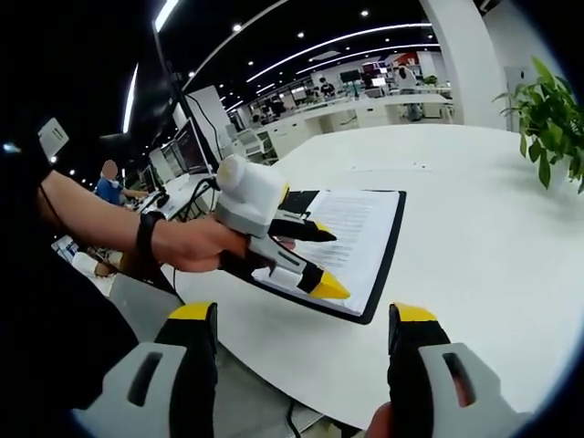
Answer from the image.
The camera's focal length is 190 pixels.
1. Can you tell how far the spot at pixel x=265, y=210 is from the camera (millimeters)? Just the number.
192
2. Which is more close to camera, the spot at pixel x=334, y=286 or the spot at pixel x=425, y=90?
spot at pixel x=334, y=286
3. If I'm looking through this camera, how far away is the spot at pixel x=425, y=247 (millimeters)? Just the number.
269
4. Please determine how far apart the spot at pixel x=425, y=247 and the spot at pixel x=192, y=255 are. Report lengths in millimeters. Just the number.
340
